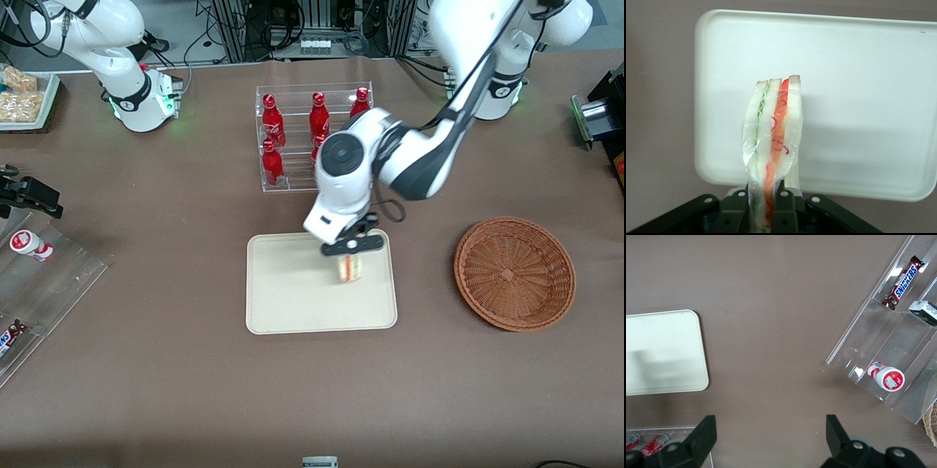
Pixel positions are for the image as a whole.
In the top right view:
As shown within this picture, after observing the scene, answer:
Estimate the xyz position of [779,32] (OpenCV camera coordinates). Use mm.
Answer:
(-4, -129, 277)

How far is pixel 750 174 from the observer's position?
0.128 m

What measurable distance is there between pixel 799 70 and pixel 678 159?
249 mm

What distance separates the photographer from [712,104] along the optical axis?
298mm

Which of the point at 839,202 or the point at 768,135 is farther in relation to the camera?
the point at 839,202

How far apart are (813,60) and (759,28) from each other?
93 mm

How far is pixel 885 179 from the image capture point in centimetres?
30.1

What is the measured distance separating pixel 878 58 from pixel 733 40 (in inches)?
8.54

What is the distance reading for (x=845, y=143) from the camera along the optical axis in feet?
0.972

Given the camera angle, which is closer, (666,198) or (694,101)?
(694,101)

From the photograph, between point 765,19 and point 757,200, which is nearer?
point 757,200

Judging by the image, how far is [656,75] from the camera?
0.299m

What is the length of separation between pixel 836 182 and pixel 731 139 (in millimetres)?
184

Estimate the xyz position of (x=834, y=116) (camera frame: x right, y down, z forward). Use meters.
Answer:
(0.079, -0.004, 0.291)

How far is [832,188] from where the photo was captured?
308 mm

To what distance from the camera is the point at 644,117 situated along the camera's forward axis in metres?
0.310

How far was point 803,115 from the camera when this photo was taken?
294mm
